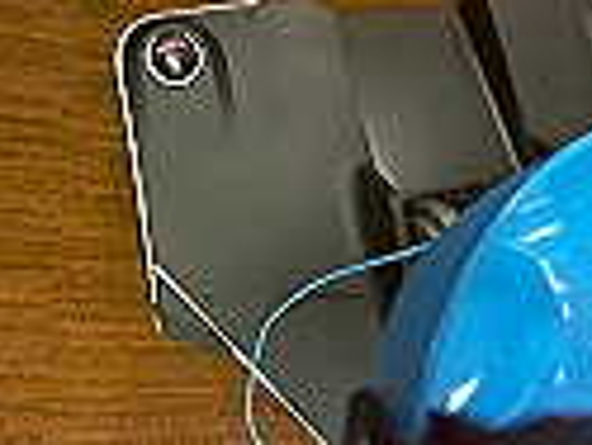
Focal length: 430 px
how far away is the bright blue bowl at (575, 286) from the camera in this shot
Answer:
I'd estimate 0.179 m.
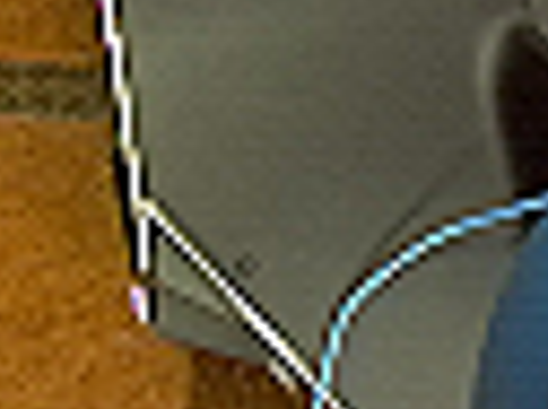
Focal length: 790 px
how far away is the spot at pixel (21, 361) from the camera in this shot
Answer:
I'd estimate 0.710 m.
